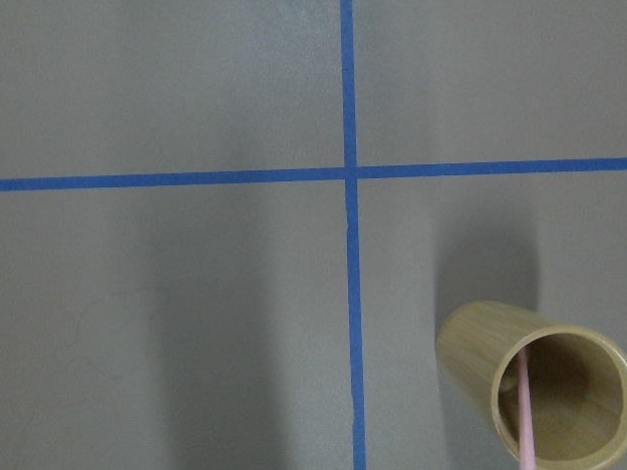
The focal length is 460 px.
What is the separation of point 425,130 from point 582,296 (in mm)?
182

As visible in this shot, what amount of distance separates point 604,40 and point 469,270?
215 millimetres

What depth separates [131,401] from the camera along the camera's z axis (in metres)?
0.38

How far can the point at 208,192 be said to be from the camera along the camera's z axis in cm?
37.9

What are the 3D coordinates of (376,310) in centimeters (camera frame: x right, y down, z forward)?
(5.1, 6.1, 37.4)

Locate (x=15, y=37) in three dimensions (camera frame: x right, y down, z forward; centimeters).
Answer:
(-24.7, -16.4, 38.3)

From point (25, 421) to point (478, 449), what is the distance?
14.47 inches

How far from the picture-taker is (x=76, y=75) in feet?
1.25

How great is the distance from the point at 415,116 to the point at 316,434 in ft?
0.88

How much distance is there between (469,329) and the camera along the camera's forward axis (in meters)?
0.32

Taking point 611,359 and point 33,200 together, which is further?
point 33,200

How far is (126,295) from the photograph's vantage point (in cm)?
37.9

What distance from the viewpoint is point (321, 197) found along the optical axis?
0.38 m

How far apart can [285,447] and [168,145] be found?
0.26 meters

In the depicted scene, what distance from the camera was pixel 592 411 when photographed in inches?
10.74

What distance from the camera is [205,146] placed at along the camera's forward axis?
0.38 meters

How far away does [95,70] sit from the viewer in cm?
38.1

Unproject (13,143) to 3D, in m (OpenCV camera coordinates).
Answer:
(-0.247, -0.075, 0.383)

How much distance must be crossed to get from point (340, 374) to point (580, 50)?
0.33m

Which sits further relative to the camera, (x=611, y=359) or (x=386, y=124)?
(x=386, y=124)
